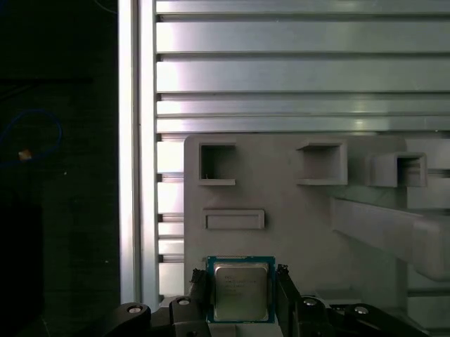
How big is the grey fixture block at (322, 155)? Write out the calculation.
Actual size ≈ 3.9 cm
Edges: (322, 139), (322, 184)
Size in the image = 184 - 139 = 45 px
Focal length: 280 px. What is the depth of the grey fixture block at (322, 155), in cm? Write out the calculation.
Depth = focal length * actual size / size in the image = 280 * 3.9 / 45 = 24.3 cm
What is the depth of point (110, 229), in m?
1.103
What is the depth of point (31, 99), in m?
1.112
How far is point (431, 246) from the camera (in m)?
0.133
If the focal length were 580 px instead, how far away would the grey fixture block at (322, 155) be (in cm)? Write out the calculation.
Depth = focal length * actual size / size in the image = 580 * 3.9 / 45 = 50.3 cm
